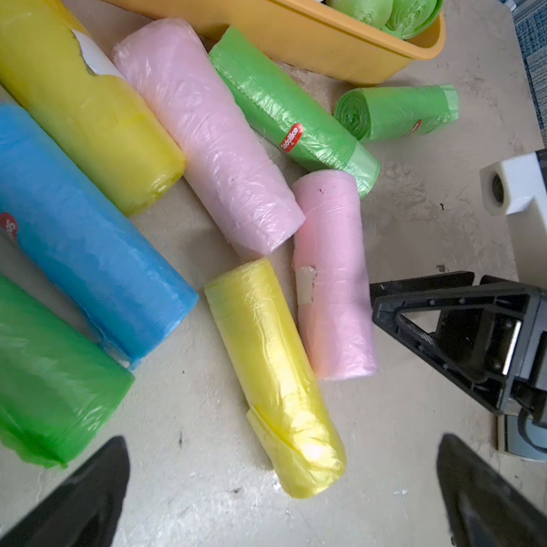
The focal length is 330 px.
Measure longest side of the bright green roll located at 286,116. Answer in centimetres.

14.2

